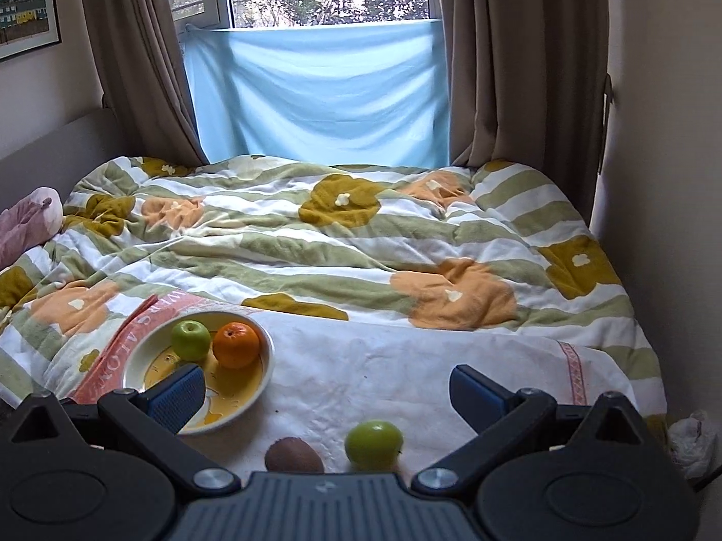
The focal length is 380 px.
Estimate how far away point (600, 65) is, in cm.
92.0
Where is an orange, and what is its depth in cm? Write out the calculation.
Location: (237, 344)
Edge pixels: (211, 346), (262, 346)
Span in the image = 262 - 211 = 51 px
Physical span ≈ 6.3 cm
Depth = focal length * physical span / span in the image = 380 * 6.3 / 51 = 46.9 cm
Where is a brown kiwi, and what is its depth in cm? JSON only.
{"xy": [294, 456], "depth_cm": 33.3}
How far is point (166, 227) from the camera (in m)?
1.15
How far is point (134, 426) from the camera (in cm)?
7.3
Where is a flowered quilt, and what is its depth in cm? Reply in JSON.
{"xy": [345, 249], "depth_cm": 97.2}
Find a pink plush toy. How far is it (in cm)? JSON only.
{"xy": [16, 229], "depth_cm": 93.7}
